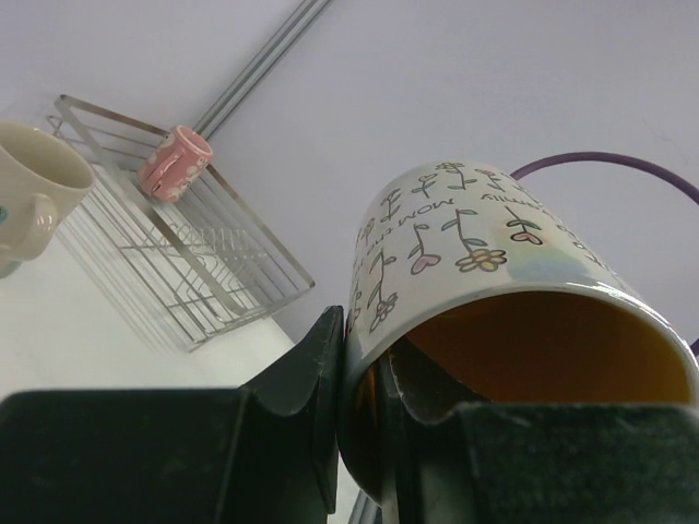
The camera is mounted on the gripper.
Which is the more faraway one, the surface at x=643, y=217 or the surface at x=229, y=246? surface at x=229, y=246
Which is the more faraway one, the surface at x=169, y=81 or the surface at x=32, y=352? surface at x=169, y=81
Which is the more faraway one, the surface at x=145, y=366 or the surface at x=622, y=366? surface at x=145, y=366
